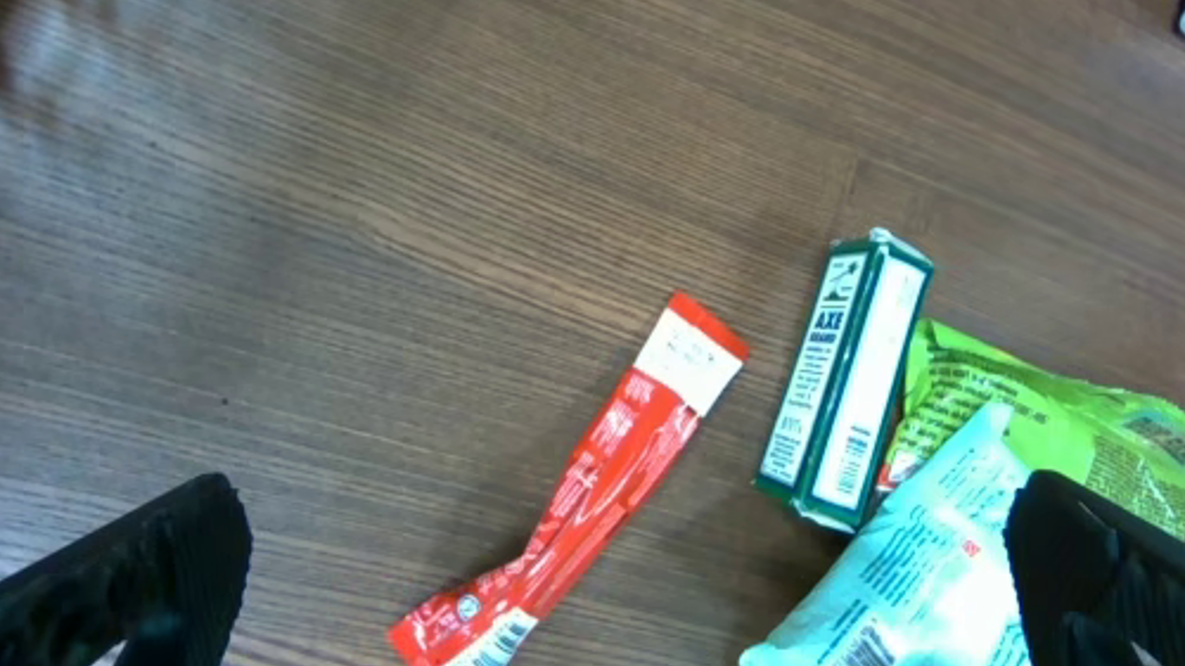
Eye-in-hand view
From the lens, the green box at pixel (x=828, y=444) is about 0.25 m away.
Based on the photo, the length of the green box at pixel (x=828, y=444) is estimated at 0.10 m.
The real-world width of the green box at pixel (x=828, y=444) is close to 0.04 m.
